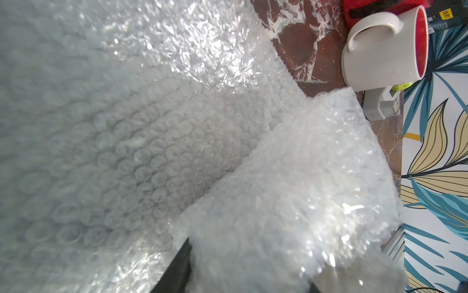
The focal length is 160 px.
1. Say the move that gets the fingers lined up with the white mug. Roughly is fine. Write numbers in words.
right: twenty centimetres; up: nine centimetres
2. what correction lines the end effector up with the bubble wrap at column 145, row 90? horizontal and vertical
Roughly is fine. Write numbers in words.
left: six centimetres; up: seven centimetres
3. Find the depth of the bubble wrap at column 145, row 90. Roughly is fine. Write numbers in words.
eleven centimetres
